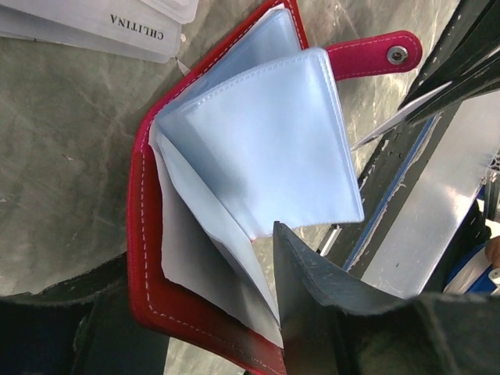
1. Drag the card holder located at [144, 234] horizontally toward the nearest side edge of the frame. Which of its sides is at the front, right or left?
left
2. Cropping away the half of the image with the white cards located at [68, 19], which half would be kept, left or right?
right
